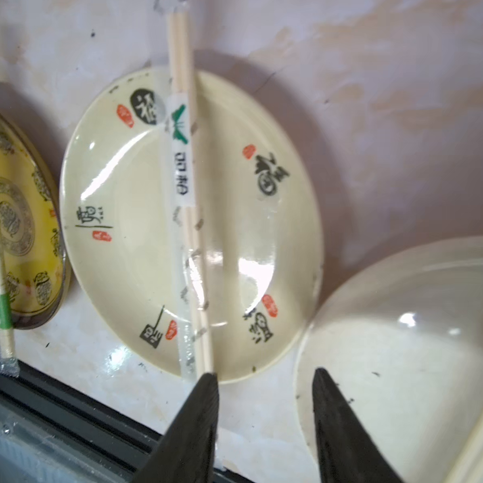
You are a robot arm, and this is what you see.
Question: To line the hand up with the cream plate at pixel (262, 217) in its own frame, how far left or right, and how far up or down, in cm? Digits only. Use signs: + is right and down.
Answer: -0.2, -3.5

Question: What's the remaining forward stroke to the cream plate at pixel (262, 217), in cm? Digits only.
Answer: 6.0

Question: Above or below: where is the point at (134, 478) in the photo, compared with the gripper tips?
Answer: below

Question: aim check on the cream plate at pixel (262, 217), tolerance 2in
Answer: yes

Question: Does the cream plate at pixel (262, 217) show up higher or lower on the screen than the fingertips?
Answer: higher

